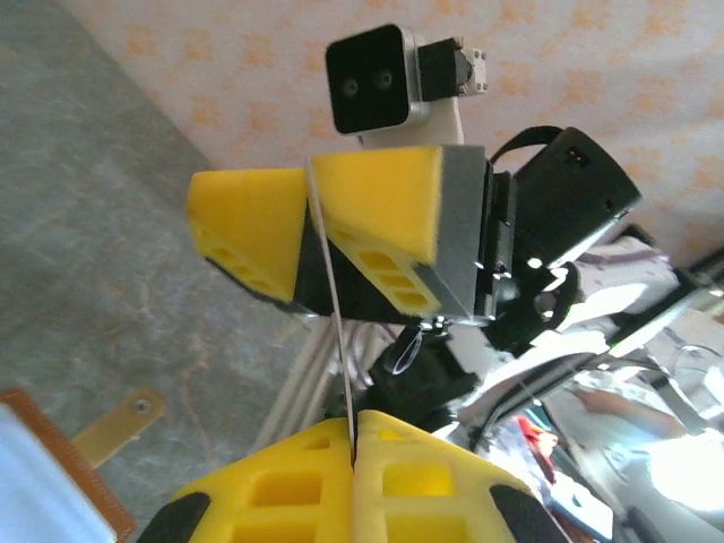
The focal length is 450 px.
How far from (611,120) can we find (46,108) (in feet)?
2.130

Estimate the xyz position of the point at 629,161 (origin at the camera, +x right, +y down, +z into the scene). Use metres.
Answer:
(0.359, -0.146, 0.579)

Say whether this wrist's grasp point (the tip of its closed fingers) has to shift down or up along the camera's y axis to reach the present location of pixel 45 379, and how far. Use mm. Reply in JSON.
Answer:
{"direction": "down", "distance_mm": 30}

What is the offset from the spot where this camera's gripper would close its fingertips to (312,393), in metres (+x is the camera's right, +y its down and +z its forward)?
(-0.047, 0.093, 0.378)

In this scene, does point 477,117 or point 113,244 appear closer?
point 113,244

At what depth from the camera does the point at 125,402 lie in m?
0.296

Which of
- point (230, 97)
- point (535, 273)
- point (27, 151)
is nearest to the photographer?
point (535, 273)

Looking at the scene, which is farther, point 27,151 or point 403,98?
point 27,151

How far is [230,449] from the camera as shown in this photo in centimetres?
34.2

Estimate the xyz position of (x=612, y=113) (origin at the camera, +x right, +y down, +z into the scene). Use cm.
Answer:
(32.7, -20.3, 56.4)

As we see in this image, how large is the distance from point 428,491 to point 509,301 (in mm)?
224

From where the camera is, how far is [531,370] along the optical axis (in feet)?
2.378

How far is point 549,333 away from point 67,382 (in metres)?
0.306

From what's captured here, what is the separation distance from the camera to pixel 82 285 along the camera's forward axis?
0.333 m

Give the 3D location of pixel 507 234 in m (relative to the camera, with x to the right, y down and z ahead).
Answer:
(0.059, -0.015, 0.174)

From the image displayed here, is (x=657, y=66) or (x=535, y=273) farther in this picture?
(x=657, y=66)

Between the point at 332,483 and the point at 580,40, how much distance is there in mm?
638

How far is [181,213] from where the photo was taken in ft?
1.675

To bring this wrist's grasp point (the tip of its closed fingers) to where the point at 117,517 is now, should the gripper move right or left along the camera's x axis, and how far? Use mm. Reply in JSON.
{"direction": "left", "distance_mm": 133}

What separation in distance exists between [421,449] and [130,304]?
0.344 m

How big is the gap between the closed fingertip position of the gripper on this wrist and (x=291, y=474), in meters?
0.025

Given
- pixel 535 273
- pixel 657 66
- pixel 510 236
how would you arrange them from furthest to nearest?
pixel 657 66 > pixel 535 273 > pixel 510 236

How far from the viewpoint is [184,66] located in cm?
67.9

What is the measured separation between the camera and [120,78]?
2.011 ft

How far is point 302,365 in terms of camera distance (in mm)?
501

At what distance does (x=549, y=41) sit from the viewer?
549 mm

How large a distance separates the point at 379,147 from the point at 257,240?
0.102 meters
